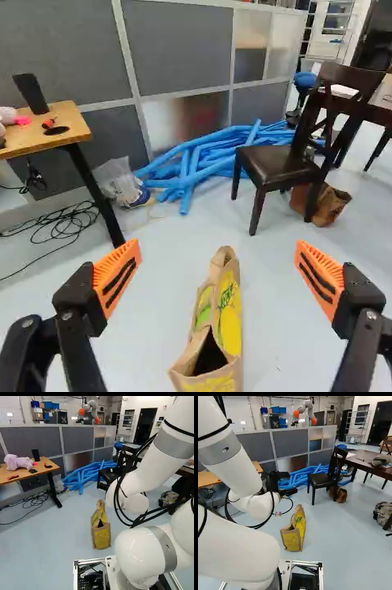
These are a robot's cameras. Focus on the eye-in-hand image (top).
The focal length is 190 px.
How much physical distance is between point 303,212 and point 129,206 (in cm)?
127.0

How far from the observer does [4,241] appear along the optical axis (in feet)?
4.442

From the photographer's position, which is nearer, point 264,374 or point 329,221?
point 264,374

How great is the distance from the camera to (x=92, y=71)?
4.091 feet

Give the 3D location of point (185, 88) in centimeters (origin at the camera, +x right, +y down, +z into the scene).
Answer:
(-7.8, -84.7, 159.4)

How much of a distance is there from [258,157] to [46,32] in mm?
1288

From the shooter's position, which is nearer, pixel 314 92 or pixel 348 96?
pixel 348 96

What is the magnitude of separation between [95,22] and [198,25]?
0.683 m

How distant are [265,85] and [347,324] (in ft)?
7.707

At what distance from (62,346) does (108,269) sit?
50 millimetres

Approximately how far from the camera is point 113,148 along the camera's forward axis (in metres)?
1.518

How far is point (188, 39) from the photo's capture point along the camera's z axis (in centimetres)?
144.0

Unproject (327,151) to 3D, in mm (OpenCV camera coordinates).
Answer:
(724, -245, 1012)

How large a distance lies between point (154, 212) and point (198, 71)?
1.156m

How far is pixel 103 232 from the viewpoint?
1.355 m

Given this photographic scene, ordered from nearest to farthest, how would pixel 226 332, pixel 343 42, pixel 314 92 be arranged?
1. pixel 226 332
2. pixel 314 92
3. pixel 343 42

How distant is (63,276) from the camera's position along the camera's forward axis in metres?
1.128

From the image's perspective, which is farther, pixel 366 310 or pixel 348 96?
pixel 348 96

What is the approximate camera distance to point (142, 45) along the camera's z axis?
1.327m

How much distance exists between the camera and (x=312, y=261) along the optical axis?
0.138 meters

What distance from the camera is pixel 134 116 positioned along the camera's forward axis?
59.00 inches

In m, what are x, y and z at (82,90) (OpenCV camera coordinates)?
(-0.679, -0.627, 1.263)

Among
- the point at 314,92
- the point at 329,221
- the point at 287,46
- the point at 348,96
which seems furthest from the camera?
the point at 287,46
